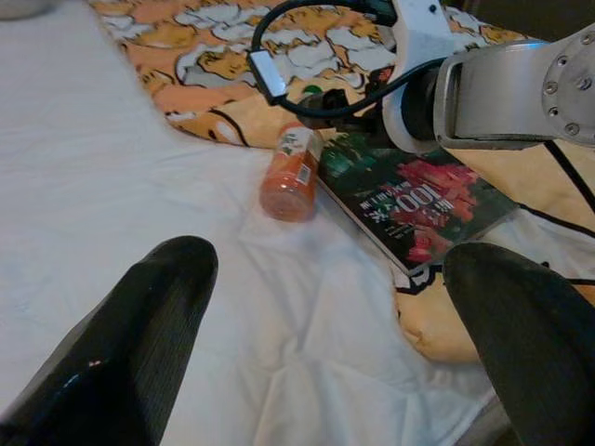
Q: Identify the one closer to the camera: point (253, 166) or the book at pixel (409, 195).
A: The book at pixel (409, 195) is nearer the lens.
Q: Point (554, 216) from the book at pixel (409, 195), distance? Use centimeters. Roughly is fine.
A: The distance is about 15 centimeters.
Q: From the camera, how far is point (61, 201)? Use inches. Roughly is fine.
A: Maybe 16 inches.
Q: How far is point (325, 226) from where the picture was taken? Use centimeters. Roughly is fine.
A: About 38 centimeters from the camera.
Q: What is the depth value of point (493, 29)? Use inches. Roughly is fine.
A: The depth is 32 inches.
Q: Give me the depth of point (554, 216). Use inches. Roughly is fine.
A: That's 15 inches.
